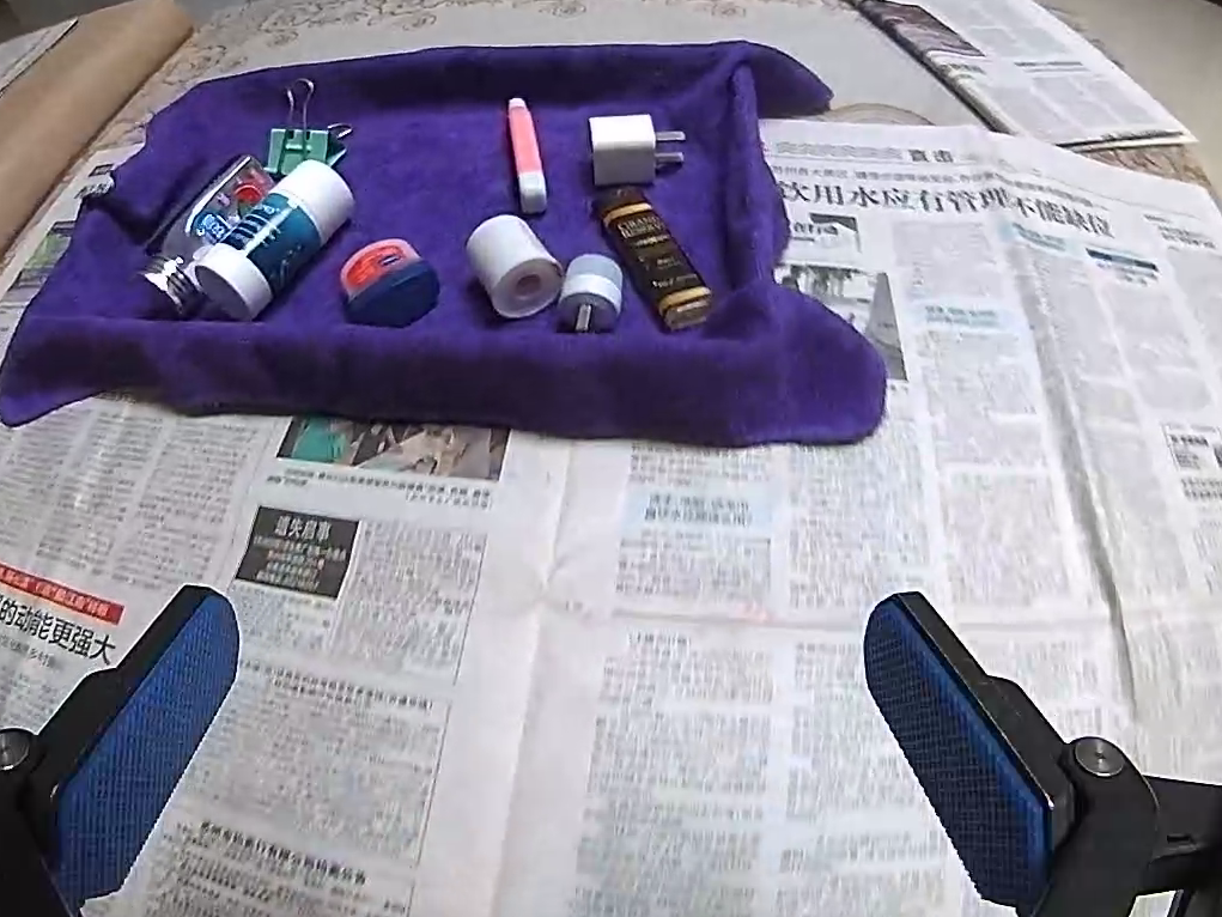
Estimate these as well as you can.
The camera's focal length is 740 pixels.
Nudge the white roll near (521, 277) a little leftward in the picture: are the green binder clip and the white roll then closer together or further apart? closer together
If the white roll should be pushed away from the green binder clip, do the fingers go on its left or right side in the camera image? left
